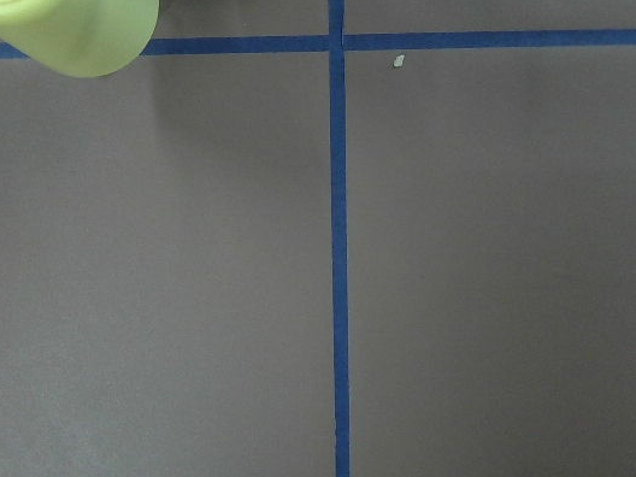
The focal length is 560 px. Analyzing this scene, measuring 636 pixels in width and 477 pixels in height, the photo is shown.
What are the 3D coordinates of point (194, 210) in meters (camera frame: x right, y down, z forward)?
(-0.081, -0.019, 0.365)

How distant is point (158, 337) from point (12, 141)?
0.159m

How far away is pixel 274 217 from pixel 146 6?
0.152m

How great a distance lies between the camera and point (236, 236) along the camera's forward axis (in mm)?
368

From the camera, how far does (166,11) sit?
1.134 feet

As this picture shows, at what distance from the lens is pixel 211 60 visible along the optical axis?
0.350 m

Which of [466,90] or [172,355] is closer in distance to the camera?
[466,90]

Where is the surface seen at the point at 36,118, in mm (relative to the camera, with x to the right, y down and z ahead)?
(-181, -77, 356)

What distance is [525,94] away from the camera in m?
0.353

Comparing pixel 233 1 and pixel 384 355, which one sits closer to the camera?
pixel 233 1

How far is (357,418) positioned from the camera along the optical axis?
15.24 inches

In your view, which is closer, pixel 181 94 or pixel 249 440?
pixel 181 94

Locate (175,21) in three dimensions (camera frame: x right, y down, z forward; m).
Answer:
(-0.089, -0.136, 0.347)

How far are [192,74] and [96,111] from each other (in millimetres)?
66

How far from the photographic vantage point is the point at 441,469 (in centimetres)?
39.3

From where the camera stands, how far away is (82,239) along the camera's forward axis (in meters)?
0.368

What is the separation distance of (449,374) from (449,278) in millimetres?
66

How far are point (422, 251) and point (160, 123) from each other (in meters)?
0.188

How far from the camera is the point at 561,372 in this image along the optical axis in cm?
38.2

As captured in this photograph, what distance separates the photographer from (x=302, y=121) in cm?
35.6

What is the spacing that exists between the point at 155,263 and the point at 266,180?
0.303 ft
